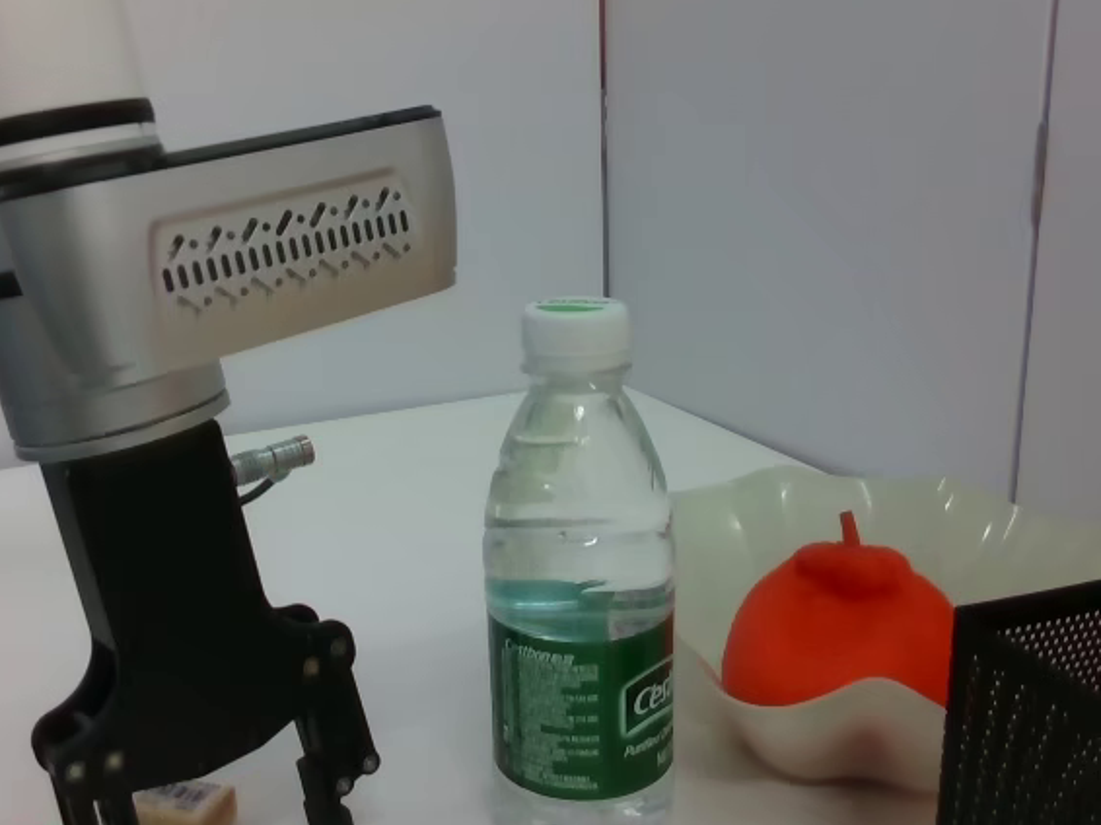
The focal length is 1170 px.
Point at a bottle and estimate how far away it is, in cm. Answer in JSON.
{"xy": [580, 602], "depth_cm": 34.8}
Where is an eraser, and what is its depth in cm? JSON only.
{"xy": [189, 820], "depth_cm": 38.8}
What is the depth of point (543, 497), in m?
0.35
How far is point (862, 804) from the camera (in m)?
0.40
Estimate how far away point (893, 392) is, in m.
0.66
